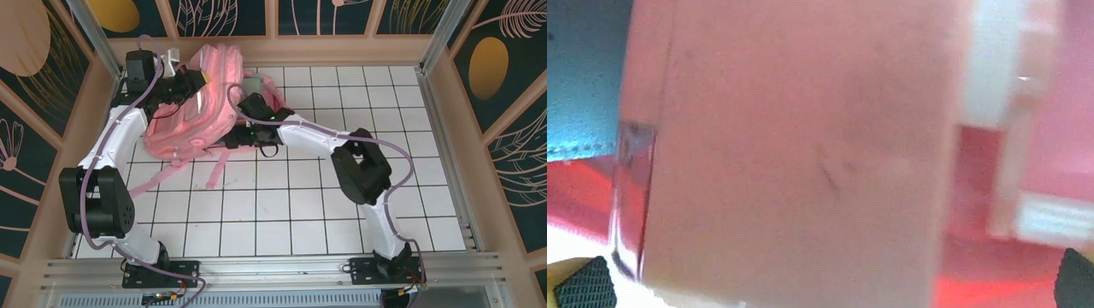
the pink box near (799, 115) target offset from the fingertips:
0.006 metres left / 0.037 metres up / 0.001 metres forward.
